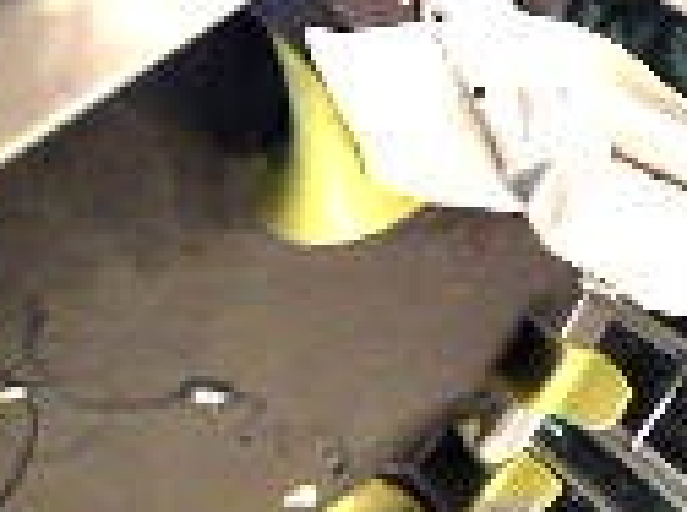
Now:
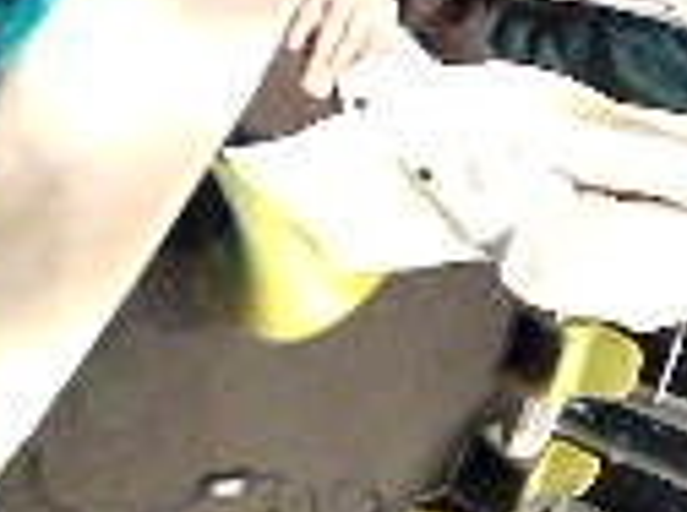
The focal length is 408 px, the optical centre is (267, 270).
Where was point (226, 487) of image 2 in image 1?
[207, 397]
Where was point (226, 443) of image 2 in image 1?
[219, 354]
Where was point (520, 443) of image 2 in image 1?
[492, 447]
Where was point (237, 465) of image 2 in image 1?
[223, 378]
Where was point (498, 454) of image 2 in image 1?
[468, 451]
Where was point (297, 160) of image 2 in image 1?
[364, 52]
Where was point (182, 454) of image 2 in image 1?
[176, 352]
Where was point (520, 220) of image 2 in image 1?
[558, 158]
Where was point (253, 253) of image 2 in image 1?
[299, 148]
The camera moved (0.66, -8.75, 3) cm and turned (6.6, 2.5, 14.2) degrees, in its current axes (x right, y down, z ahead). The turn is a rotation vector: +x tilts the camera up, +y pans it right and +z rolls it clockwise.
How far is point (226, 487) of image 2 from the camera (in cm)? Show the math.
Match in image 1: (207, 397)
Lens distortion: too large to triangulate
Estimated depth ≈ 115.8 cm
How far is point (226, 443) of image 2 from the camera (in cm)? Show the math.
Match in image 1: (219, 354)
Lens distortion: too large to triangulate
Estimated depth ≈ 114.8 cm
